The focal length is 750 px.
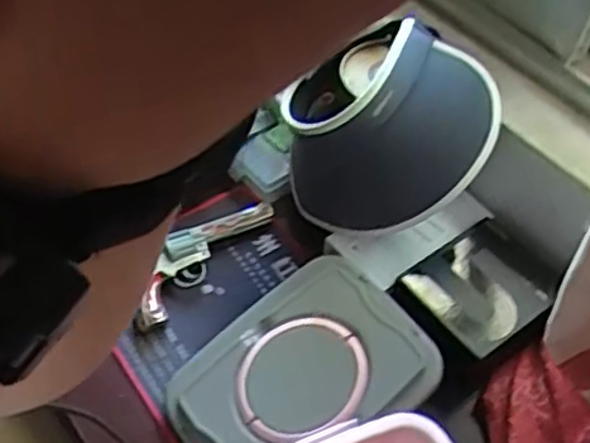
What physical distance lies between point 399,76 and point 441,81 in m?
0.046

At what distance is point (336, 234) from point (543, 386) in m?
0.256

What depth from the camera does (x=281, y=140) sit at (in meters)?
0.925

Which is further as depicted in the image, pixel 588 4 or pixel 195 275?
pixel 195 275

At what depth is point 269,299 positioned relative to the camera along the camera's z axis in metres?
0.765

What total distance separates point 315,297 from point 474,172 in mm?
199

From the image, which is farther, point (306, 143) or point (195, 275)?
point (195, 275)

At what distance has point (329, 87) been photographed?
2.653ft

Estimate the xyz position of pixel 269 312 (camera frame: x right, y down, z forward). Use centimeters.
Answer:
(-2.6, 9.2, 75.7)

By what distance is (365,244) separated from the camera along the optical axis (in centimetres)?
81.2

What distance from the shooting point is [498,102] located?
0.767 metres

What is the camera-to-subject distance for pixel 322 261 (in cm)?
77.3

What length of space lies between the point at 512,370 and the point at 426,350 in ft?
0.305

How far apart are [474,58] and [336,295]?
28.4cm

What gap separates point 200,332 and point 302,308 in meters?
0.130

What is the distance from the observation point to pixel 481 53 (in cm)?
78.7

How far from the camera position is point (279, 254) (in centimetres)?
87.2

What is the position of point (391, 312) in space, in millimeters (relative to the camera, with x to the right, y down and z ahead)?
(97, 92, 764)

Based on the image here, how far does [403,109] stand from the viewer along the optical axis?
737 mm

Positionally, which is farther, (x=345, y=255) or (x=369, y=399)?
(x=345, y=255)

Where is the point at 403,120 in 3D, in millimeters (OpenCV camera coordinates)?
(105, -98, 736)
